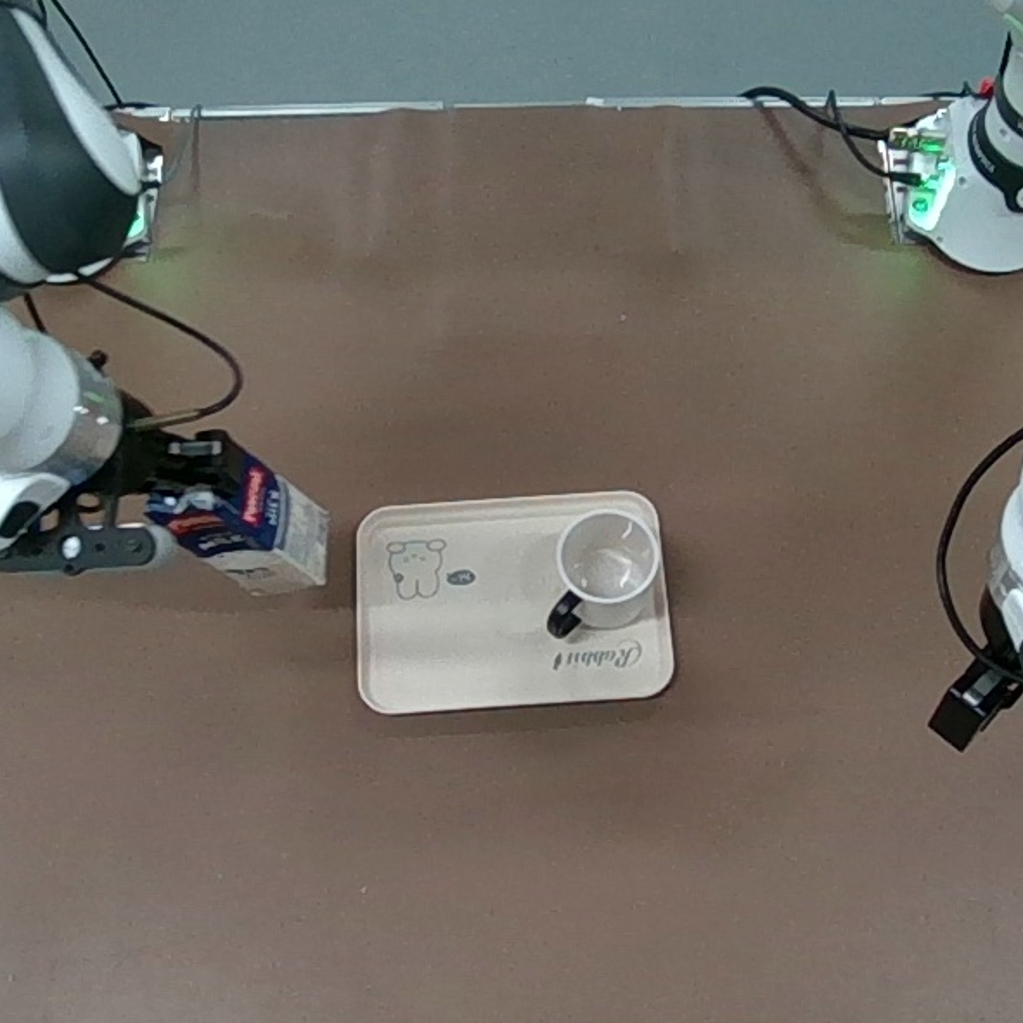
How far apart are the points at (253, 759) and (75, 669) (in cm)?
21.0
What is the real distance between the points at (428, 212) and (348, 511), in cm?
37.7
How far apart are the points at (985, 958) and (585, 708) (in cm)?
41.8
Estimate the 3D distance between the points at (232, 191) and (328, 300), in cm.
18.9
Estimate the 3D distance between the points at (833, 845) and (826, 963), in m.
0.106
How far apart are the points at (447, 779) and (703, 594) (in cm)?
31.3
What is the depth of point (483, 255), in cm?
127.9
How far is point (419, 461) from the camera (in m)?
1.196
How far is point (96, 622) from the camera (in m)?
1.145
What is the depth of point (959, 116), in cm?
121.9
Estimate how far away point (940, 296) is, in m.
1.260
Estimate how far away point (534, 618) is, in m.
1.128
